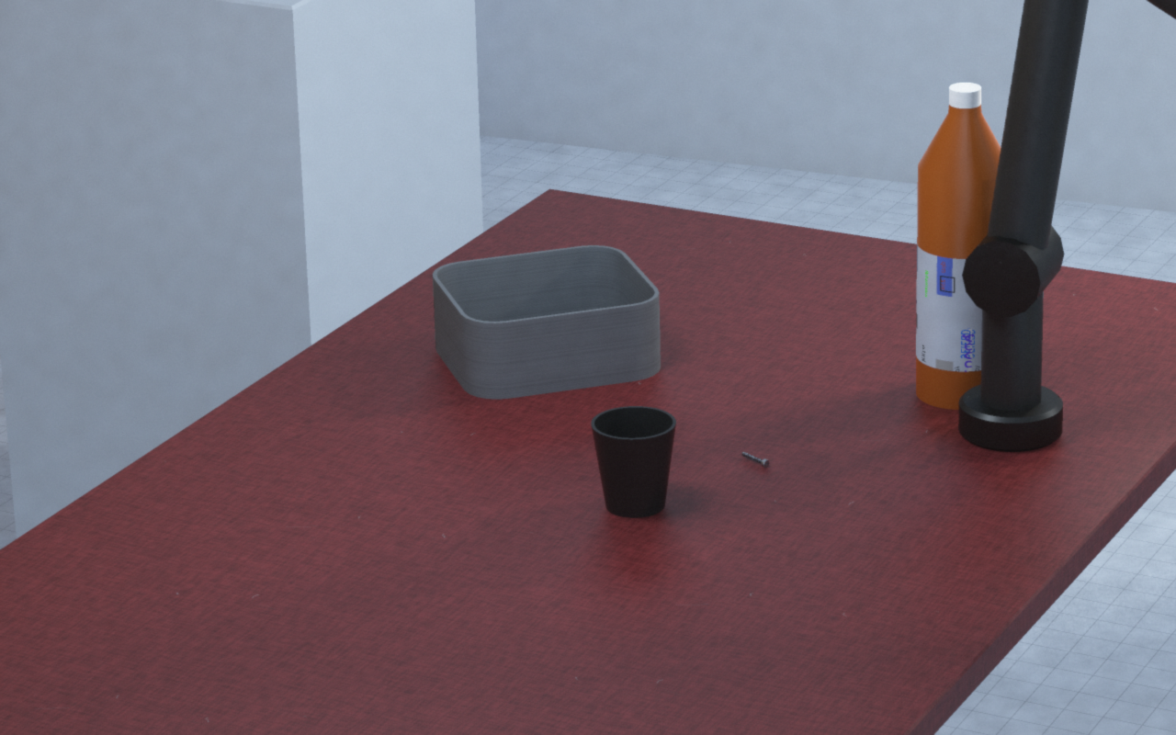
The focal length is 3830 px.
What distance separates the spot at pixel <591, 327> from the camera, in feet? 12.3 feet
Distance from camera to the spot at pixel <521, 248>: does it exceed 7.5 feet? True or false? true
Find the distance between the cup near <634, 458> and the camera. Answer in feet. 11.3 feet
Using depth, how far is the bin near <548, 340> from the bottle near <948, 244>, in feet? 1.3 feet
Give me the depth of the bottle near <948, 244>. Answer in feet. 11.9 feet
What is the distance between the cup near <634, 458> and the spot at pixel <1009, 411>, measured point to point, in feet? 1.3 feet
